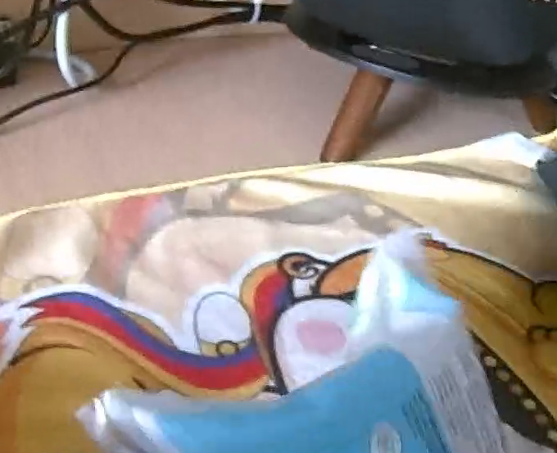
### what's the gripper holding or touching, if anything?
no gripper is visible in the photo, so it's not clear that it's holding or touching anything.

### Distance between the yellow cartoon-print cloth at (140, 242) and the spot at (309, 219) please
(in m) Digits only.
0.084

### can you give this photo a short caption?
a blue and white plastic package in front of a colorful cartoon-print cloth.

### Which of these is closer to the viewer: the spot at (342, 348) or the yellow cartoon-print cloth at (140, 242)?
spot at (342, 348)

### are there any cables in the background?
yes, there are some black and white cables near the top left.

